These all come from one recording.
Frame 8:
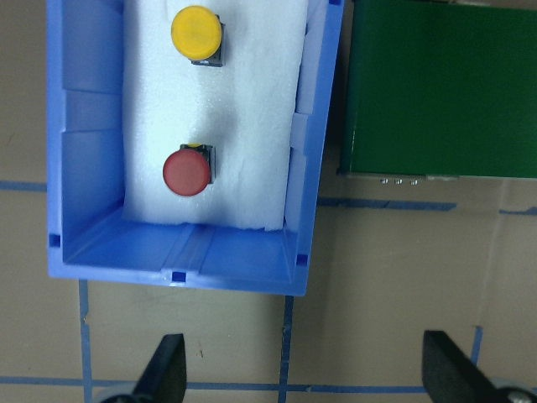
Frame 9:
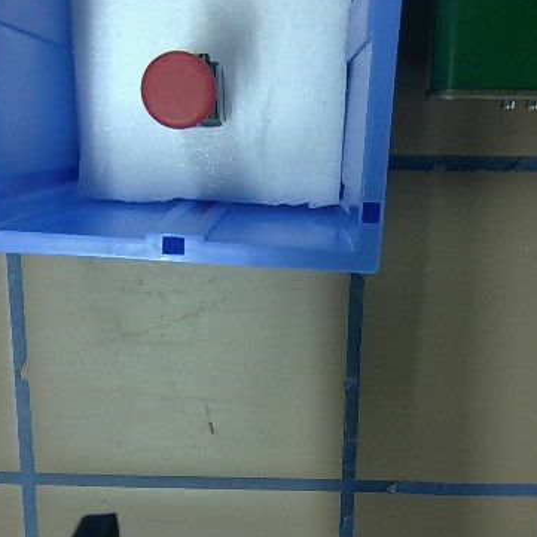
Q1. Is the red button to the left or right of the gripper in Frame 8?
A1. Left

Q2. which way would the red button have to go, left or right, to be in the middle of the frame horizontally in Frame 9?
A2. Right

